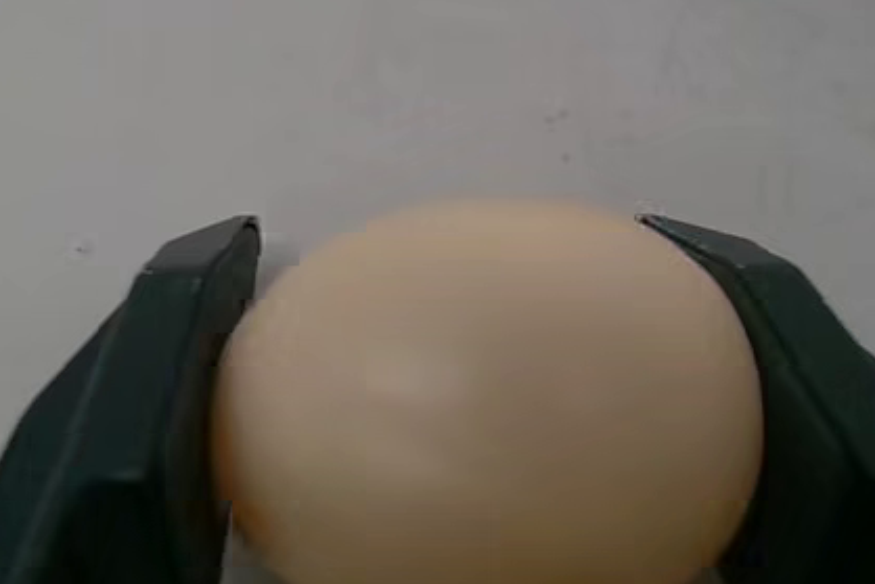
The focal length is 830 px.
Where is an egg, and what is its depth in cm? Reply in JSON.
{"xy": [488, 409], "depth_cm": 6.3}
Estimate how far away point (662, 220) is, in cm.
10.0
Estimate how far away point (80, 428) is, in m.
0.06
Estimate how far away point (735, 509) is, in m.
0.07
